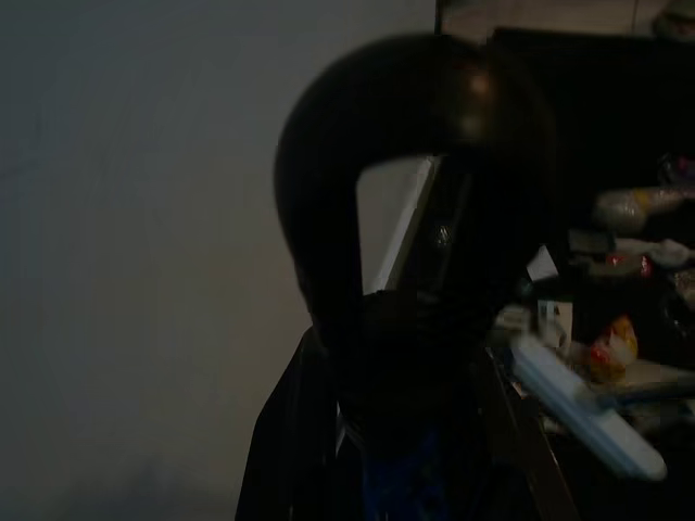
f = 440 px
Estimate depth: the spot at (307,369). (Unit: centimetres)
~7.8 centimetres
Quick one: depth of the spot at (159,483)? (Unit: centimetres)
~31.8 centimetres
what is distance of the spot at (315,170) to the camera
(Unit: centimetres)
~5.6 centimetres
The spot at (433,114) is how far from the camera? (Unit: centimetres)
~5.4 centimetres
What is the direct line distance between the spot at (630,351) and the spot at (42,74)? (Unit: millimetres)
~736 millimetres
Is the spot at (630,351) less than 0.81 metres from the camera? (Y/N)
Y
